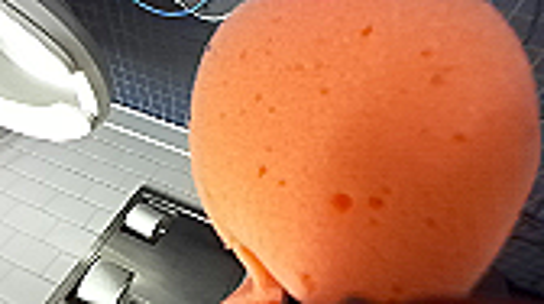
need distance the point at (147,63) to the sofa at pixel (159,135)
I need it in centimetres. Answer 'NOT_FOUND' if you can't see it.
NOT_FOUND
